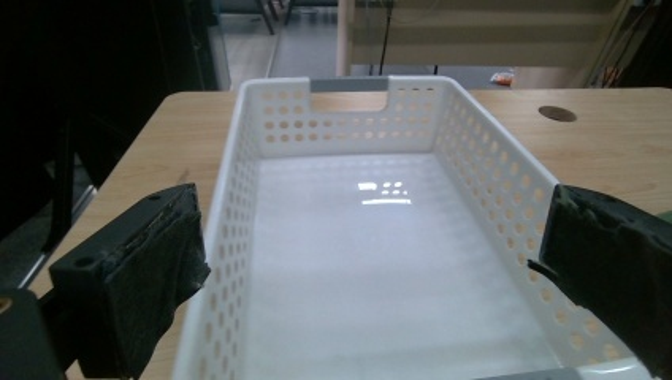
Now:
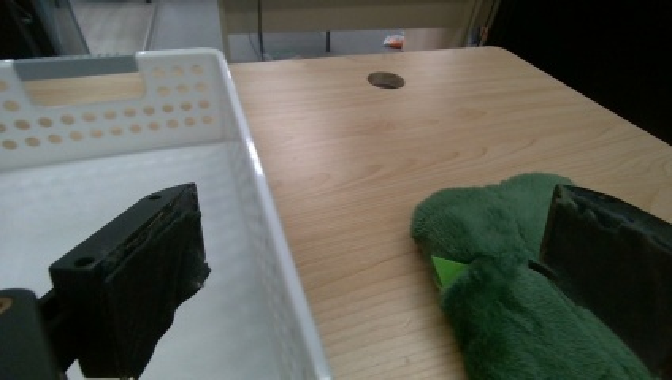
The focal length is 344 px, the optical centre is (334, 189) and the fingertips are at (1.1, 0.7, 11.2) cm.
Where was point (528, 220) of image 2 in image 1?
out of view
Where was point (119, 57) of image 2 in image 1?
[378, 79]
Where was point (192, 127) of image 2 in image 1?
[411, 138]
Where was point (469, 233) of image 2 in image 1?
out of view
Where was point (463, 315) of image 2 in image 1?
out of view
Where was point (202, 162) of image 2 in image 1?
[418, 167]
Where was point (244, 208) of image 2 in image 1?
[477, 208]
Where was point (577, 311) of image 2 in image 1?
out of view
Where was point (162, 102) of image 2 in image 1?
[396, 115]
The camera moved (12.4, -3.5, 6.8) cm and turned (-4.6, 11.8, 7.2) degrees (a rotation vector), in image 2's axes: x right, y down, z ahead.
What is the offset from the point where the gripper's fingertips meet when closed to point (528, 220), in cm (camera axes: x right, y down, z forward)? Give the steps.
Same point in image 1: out of view, so can't triangulate
Estimated depth ~ 20.0 cm
Right of the camera ~ 11.4 cm
Down from the camera ~ 1.9 cm
Offset = (right, down, depth) - fingertips = (11.4, 1.9, 20.0) - (1.1, 0.7, 11.2) = (10.3, 1.2, 8.8) cm
Is that point where the fingertips would close? no
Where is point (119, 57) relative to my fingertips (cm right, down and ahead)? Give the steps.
Same point in image 1: (378, 79)
Lens distortion: small
With the camera's turn undone = (378, 79) rotated by (4.6, -11.8, -7.2) degrees = (291, 47)
Shift in x = 291 - 119 = 172 px
Pixels from centre = 291 - 334 = -43 px
Depth = (focal length * move right - pixels from centre * move ahead) / shift = (344 * 12.4 - (-43) * 6.8) / 172 = (4265.6 - (-292.4)) / 172 = 4558 / 172 = 26.5 cm
Right of the camera ~ -16.7 cm
Down from the camera ~ -10.3 cm
Offset = (right, down, depth) - fingertips = (-16.7, -10.3, 26.5) - (1.1, 0.7, 11.2) = (-17.8, -11.0, 15.3) cm
Is that point where the fingertips would close? no
